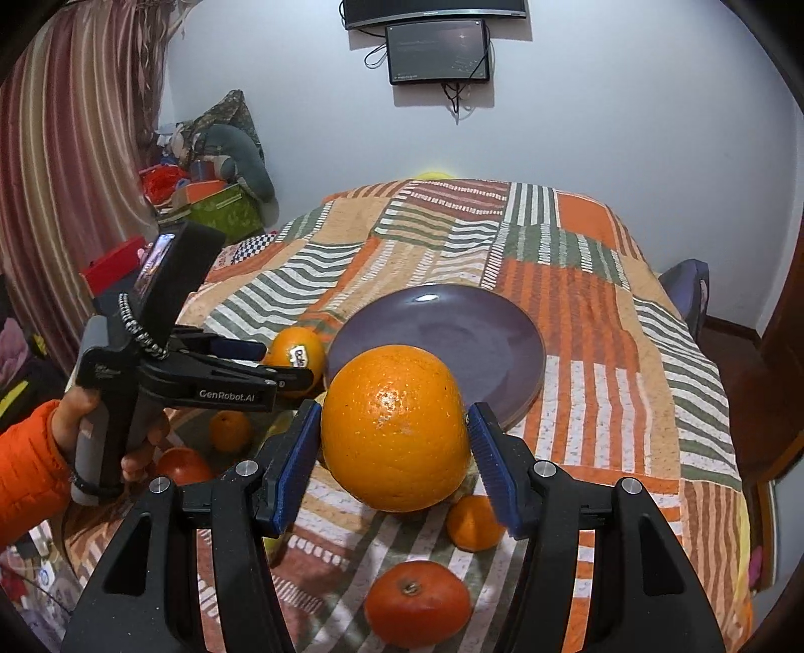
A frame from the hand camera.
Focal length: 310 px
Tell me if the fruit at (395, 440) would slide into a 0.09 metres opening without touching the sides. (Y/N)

Y

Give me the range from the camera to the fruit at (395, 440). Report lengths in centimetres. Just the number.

9.4

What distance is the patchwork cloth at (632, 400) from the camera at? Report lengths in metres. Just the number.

0.204

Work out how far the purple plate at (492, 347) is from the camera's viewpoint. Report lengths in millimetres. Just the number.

275

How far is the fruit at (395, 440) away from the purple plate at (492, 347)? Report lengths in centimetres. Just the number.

20.4

